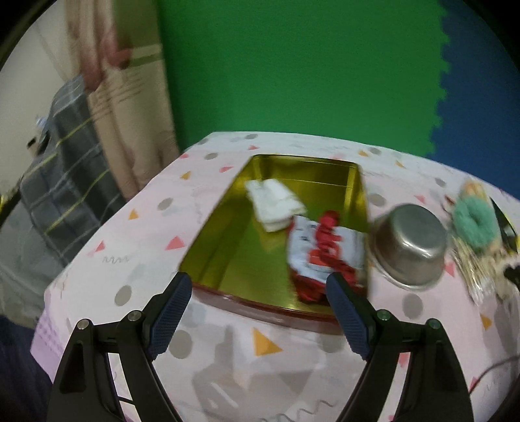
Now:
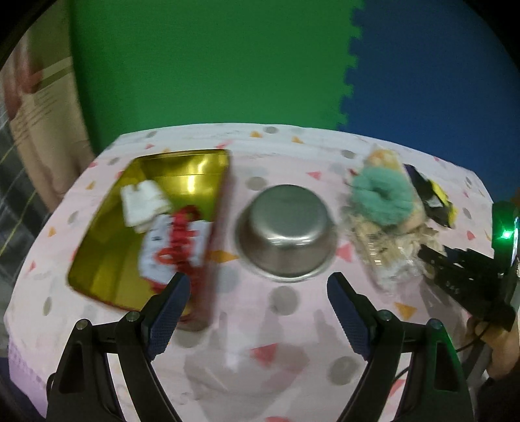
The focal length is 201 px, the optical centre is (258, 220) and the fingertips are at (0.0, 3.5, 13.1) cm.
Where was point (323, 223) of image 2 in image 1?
[444, 241]
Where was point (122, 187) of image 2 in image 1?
[246, 181]
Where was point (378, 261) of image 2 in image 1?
[474, 277]
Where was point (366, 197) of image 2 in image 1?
[465, 222]
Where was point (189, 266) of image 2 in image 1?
[342, 269]
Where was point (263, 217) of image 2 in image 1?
[403, 231]
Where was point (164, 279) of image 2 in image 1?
[322, 280]
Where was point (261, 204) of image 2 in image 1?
[400, 219]
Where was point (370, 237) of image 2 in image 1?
[468, 256]
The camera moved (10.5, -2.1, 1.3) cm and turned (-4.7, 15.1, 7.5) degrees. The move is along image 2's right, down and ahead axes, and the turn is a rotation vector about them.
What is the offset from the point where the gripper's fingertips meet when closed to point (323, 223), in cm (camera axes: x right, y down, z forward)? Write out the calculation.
Match in image 1: (444, 241)
Lens distortion: too large to triangulate
Depth by eye ≈ 20.2 cm
Right of the camera ≈ 6.8 cm
Down from the camera ≈ 0.3 cm
From the fingertips = (right, down, depth) - fingertips = (6.8, 0.3, 20.2) - (0.0, 3.5, 13.1) = (6.8, -3.2, 7.1) cm
If I closed now, would that point be between the fingertips? no
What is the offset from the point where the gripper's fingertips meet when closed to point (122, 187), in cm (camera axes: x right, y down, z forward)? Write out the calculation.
Match in image 1: (246, 181)
Lens distortion: too large to triangulate
Depth by eye ≈ 25.6 cm
Right of the camera ≈ -21.1 cm
Down from the camera ≈ -5.2 cm
From the fingertips = (right, down, depth) - fingertips = (-21.1, -5.2, 25.6) - (0.0, 3.5, 13.1) = (-21.1, -8.7, 12.5) cm
If I closed now, would that point be between the fingertips? no
